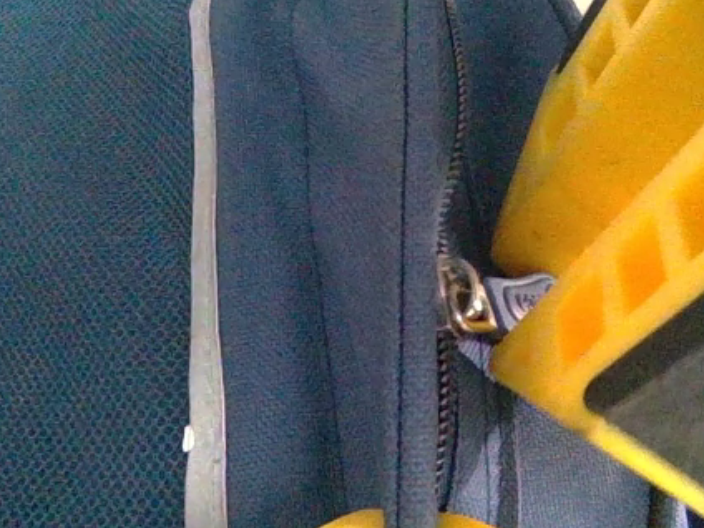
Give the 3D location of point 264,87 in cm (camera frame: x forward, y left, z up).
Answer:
(14.4, 1.8, 3.7)

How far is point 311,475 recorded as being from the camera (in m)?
0.110

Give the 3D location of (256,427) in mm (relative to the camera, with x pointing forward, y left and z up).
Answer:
(116, 17, -29)

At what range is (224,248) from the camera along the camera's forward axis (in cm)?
13.3

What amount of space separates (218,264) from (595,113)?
0.075 metres

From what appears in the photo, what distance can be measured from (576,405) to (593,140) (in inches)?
1.84

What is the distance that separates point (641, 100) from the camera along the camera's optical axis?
95mm

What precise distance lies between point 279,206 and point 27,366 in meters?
0.062

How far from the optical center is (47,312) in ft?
0.468

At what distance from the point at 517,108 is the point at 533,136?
2.5cm

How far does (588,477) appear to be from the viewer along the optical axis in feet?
0.365

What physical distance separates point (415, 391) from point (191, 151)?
0.280 feet

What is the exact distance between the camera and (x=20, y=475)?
128 mm

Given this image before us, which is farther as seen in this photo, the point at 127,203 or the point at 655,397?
the point at 127,203

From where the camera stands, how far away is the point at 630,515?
0.114 meters

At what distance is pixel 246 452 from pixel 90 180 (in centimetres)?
7.8

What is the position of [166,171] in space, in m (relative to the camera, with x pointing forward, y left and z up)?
(0.148, 0.040, 0.020)

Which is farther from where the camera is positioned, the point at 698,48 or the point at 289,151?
the point at 289,151

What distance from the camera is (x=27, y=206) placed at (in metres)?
0.157

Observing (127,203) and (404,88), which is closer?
(404,88)

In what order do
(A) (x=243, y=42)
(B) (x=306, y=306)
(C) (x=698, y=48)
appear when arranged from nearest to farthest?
(C) (x=698, y=48), (B) (x=306, y=306), (A) (x=243, y=42)

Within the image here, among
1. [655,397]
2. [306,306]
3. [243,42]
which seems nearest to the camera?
[655,397]

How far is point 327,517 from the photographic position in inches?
4.18
